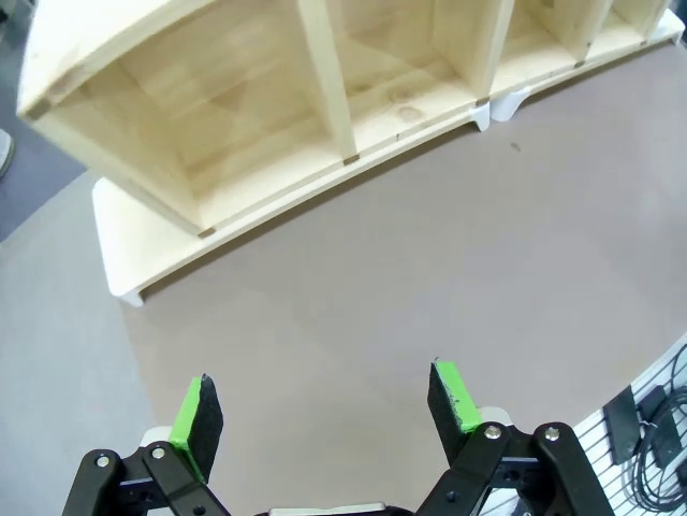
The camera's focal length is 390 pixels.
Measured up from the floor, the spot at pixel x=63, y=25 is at 34.4 cm.
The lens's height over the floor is 46.0 cm.
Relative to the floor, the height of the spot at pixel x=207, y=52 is 14.4 cm.
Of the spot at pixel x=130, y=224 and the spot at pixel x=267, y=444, the spot at pixel x=130, y=224 is higher.
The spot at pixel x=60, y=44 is 34.3 cm above the floor.
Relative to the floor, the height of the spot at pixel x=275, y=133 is 6.8 cm.
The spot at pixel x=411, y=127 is 6.9 cm above the floor.
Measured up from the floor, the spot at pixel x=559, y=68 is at 7.0 cm.
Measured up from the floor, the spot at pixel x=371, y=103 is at 7.0 cm.
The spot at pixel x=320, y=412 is 0.0 cm above the floor.
